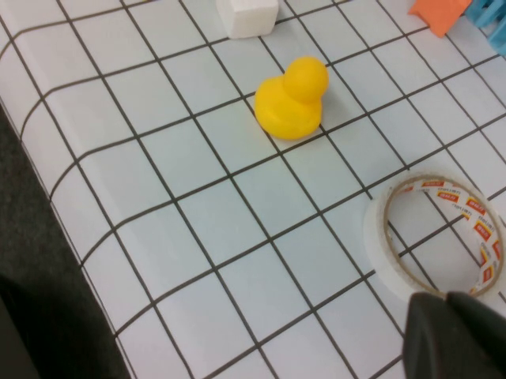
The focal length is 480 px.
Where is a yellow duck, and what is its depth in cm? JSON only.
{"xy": [288, 106], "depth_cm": 31.1}
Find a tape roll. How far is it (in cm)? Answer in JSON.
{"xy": [445, 189], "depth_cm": 33.2}
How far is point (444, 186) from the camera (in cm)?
33.1
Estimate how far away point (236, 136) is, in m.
0.320
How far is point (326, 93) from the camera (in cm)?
35.9
